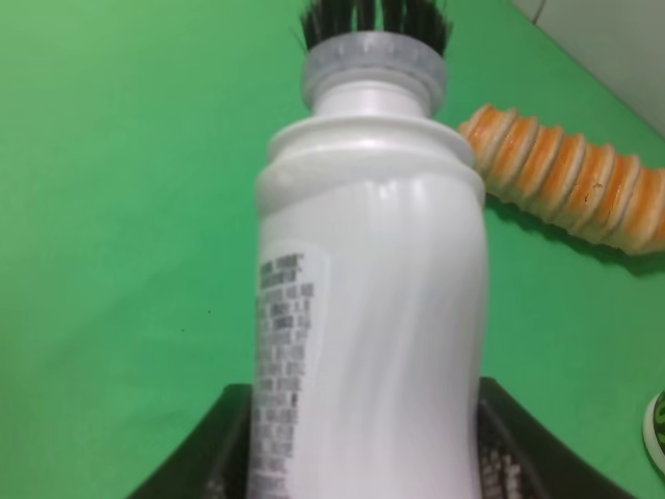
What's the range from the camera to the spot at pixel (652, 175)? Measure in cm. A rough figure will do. around 35 cm
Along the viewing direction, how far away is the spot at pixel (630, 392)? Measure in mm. around 330 mm
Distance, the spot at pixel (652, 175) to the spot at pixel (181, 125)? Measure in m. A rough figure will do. around 0.27 m
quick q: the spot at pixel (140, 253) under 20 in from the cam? yes
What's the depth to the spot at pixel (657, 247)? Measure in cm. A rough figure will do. around 35 cm
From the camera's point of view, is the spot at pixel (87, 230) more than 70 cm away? no
